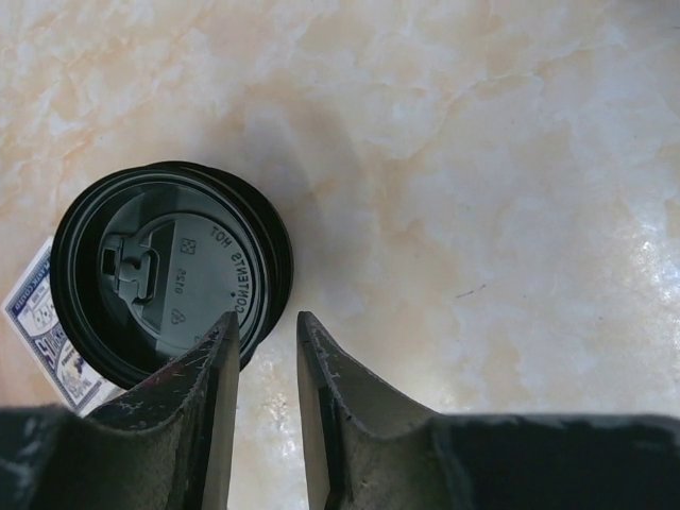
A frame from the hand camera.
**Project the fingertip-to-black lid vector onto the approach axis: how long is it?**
Roughly 43 millimeters.

